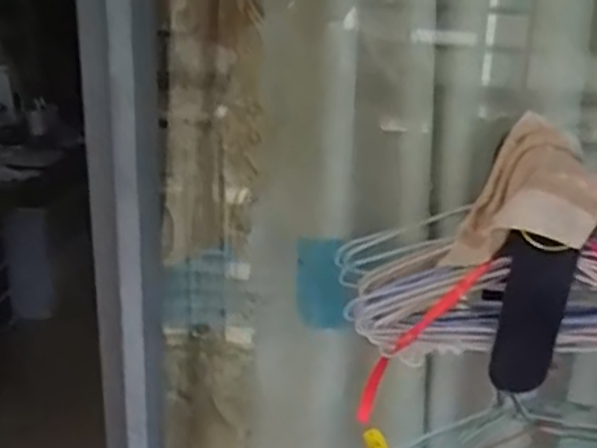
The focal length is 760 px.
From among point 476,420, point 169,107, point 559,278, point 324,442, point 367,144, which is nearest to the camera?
point 559,278

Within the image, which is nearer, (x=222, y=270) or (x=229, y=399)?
(x=222, y=270)

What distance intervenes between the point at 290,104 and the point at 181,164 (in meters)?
0.173

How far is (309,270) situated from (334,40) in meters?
0.310

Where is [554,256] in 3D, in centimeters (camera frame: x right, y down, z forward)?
(26.5, 3.4, 77.5)

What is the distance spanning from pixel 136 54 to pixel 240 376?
485mm

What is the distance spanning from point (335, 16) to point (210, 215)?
344 mm

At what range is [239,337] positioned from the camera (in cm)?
109.7

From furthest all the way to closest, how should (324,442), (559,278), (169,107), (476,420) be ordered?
(324,442), (169,107), (476,420), (559,278)

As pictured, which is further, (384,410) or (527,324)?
(384,410)

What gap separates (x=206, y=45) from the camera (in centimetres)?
110.0

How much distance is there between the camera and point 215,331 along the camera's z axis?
3.558 ft

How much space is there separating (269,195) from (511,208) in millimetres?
449

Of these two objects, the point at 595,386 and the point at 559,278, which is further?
the point at 595,386

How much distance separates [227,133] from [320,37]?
18.1 cm

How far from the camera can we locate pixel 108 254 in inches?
41.79

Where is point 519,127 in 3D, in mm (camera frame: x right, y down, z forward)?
(249, -109, 841)

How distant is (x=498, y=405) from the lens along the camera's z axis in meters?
0.935

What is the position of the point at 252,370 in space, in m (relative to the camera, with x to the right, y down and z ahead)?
(-0.068, 0.219, 1.126)

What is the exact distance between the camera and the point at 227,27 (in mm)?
1075

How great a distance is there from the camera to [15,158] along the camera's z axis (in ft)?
7.307

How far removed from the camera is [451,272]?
85.4cm

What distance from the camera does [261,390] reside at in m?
1.143
